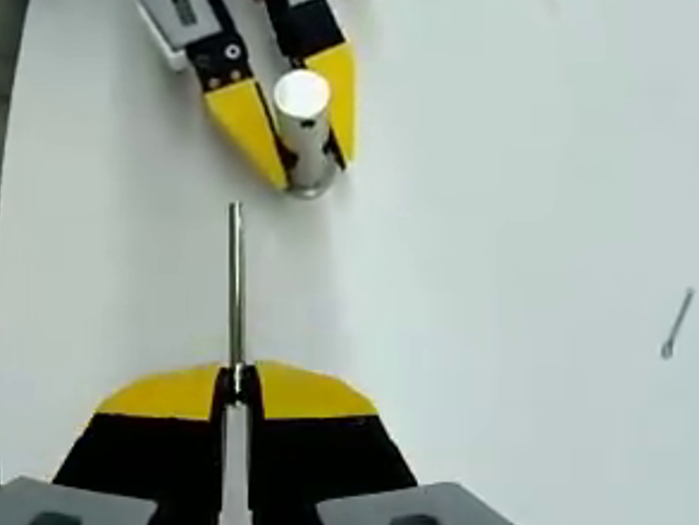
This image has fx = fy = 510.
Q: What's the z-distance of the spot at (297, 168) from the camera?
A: 0.199 m
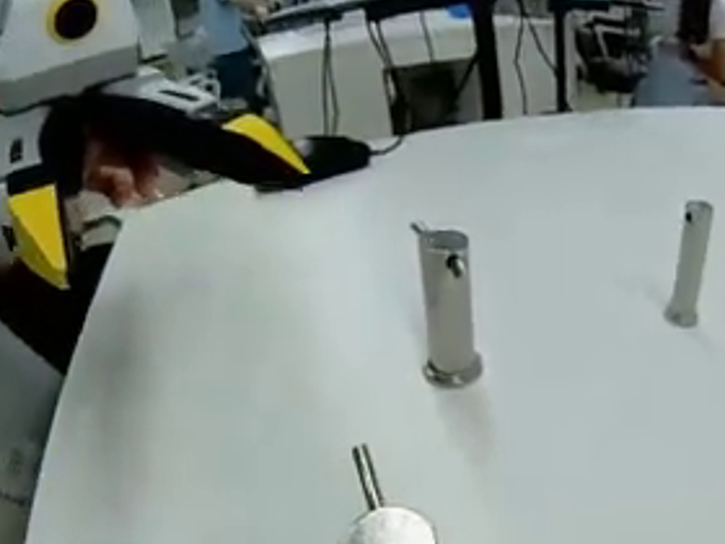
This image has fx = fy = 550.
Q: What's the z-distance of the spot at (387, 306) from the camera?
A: 0.290 m
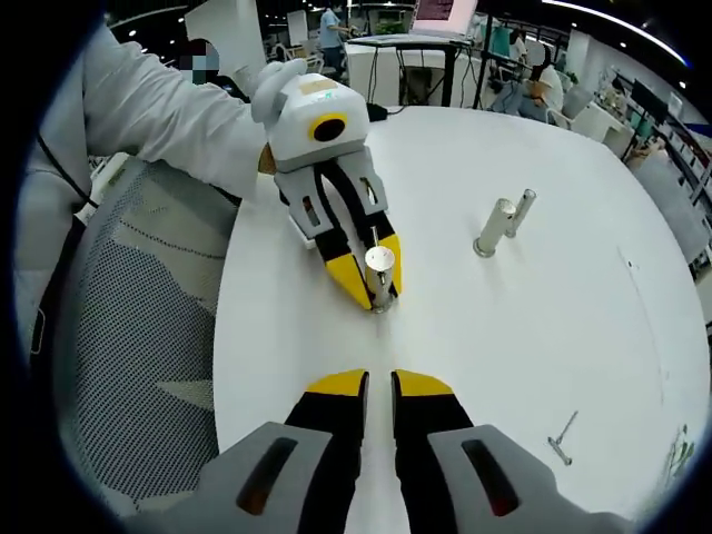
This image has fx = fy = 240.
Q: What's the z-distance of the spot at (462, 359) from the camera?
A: 0.172 m
